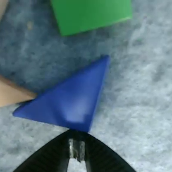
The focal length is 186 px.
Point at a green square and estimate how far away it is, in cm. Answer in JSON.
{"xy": [91, 14], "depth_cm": 8.6}
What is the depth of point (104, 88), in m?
0.110
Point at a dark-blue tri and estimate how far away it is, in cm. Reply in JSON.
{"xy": [71, 101], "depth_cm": 10.7}
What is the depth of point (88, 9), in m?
0.085
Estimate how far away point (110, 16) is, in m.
0.086
